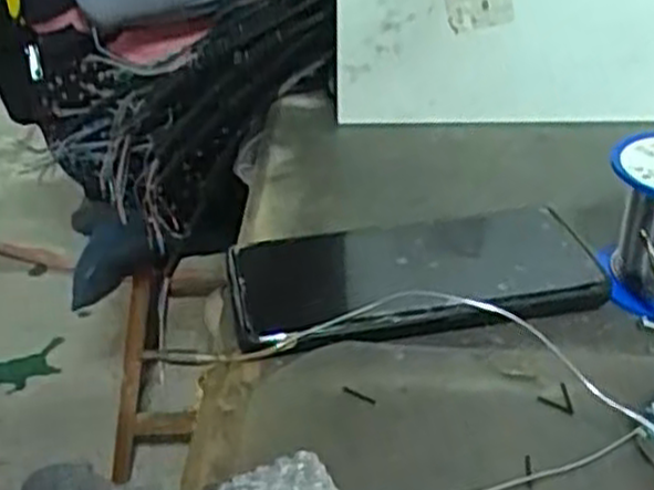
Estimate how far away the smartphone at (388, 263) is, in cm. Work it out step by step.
Opposite edges: (231, 301), (594, 253)
Actual span parallel to the image plane ~ 16.9 cm
Apparent span = sqrt((594 - 231)**2 + (301 - 253)**2) = 366 px
Focal length ~ 860 px
Depth = focal length * actual span / apparent span = 860 * 16.9 / 366 = 39.7 cm
